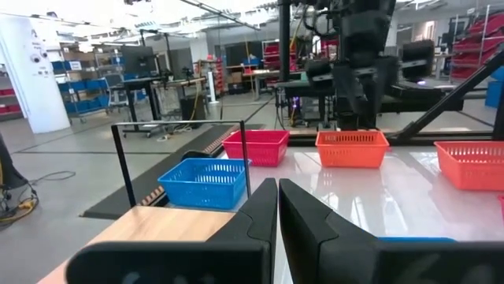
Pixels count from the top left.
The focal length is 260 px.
* **the orange basket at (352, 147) offset left or right of the jaws (centimeters):** right: 17.5
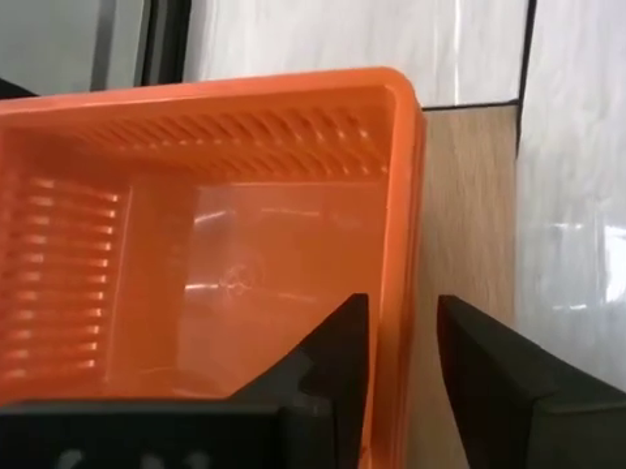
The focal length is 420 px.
* **the orange basket at (206, 235) offset left or right of the jaws (centimeters):** left: 7.7
